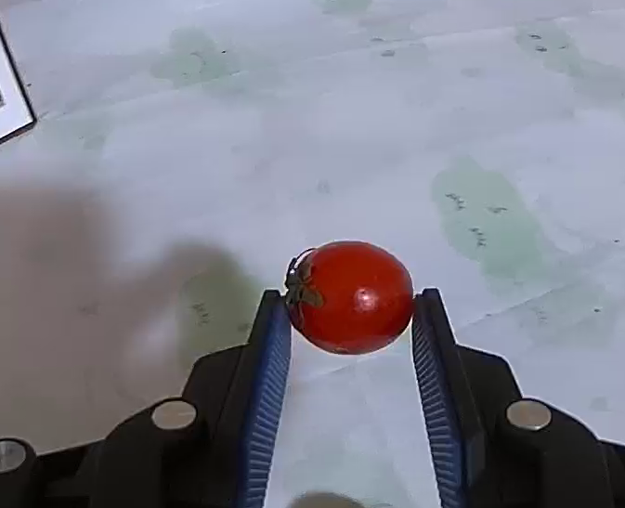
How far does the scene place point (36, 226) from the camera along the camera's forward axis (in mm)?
252

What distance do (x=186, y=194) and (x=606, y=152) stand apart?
215 millimetres

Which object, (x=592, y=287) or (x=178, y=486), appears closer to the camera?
(x=178, y=486)

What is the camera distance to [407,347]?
0.693ft

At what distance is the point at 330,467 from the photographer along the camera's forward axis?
0.186m

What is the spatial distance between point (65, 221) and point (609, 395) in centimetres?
24.6

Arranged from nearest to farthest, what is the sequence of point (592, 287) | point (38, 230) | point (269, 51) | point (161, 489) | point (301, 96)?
1. point (161, 489)
2. point (592, 287)
3. point (38, 230)
4. point (301, 96)
5. point (269, 51)

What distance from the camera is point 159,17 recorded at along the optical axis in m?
0.344

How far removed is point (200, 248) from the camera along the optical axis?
243 millimetres

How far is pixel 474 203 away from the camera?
0.826 feet

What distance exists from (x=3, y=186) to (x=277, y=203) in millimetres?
148

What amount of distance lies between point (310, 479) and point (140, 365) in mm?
77

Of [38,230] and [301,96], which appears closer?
[38,230]

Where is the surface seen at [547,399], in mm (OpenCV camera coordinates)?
(85, 56, 194)

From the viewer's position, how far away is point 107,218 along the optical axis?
25.4 cm

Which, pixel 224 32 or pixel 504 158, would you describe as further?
pixel 224 32

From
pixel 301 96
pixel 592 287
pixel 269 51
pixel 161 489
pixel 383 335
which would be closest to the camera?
pixel 161 489

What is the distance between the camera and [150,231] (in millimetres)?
249

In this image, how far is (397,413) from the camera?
0.196 meters

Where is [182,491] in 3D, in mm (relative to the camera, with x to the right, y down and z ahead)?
(-18, 34, 75)

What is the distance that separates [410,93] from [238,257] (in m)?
0.137

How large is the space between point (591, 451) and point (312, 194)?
19.9 centimetres

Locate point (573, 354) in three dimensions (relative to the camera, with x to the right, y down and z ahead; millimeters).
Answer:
(99, 42, 203)
